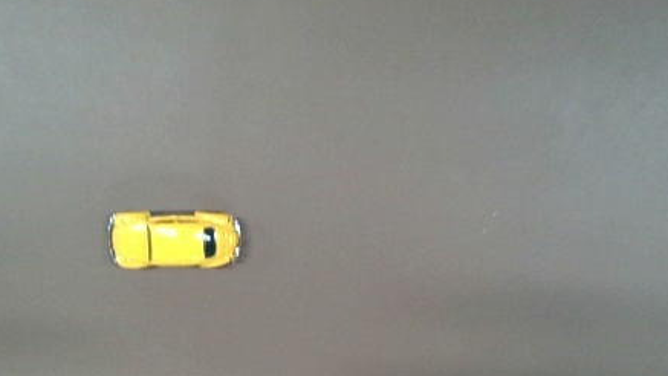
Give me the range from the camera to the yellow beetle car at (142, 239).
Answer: 47.6 cm from the camera.
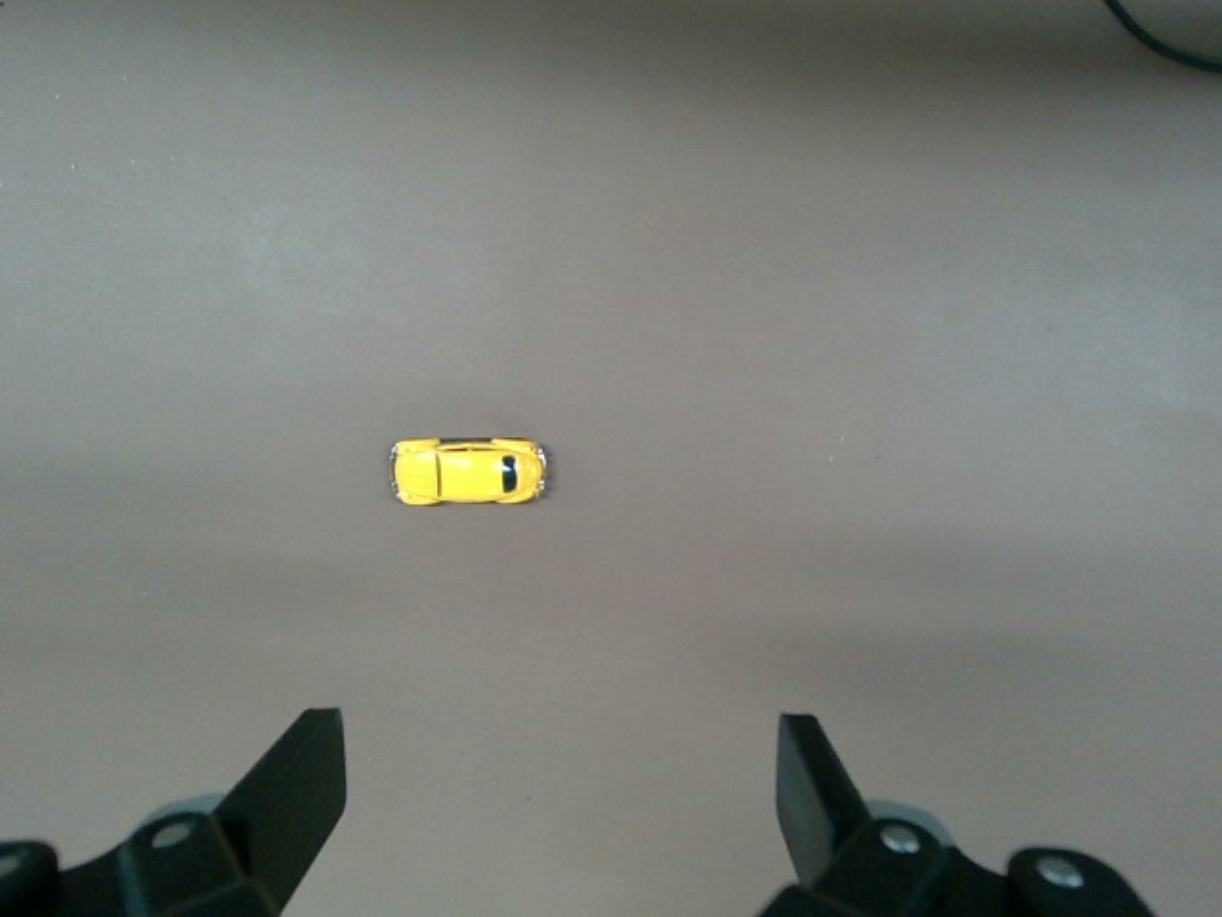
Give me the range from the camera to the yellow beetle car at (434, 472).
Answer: 50.8 cm from the camera.
